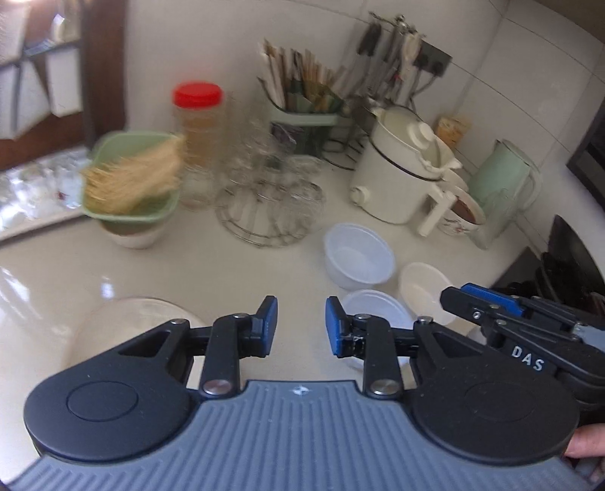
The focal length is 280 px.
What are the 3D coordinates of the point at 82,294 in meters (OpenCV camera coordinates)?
(-0.299, 0.078, 0.296)

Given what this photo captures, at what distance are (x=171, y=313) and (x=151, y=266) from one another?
0.100 metres

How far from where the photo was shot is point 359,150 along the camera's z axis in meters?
0.759

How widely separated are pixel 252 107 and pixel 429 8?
57.1 centimetres

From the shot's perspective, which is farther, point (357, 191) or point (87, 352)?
point (357, 191)

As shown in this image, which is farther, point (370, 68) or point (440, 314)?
point (370, 68)

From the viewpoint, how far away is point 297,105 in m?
0.508

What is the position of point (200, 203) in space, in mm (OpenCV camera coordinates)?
(-168, -57, 450)

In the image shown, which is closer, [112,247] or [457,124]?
[112,247]

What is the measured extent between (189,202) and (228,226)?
7.8 centimetres

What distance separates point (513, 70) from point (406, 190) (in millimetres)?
761

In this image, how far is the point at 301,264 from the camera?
0.442 m

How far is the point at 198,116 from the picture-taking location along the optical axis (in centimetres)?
41.4

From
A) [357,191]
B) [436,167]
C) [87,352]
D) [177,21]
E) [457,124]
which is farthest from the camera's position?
[457,124]

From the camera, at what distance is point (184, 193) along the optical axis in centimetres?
42.9

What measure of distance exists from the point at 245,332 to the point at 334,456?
0.216ft

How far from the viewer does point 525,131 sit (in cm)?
70.5

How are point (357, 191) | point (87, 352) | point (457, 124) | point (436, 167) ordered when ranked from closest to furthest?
point (87, 352)
point (436, 167)
point (357, 191)
point (457, 124)

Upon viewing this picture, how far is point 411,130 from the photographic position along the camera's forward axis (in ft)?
1.610

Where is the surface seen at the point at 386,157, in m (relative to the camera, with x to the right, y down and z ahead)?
(0.153, -0.146, 0.489)

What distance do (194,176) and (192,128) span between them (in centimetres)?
8.1

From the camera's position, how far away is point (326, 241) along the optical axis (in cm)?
42.7

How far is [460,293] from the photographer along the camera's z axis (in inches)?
6.83
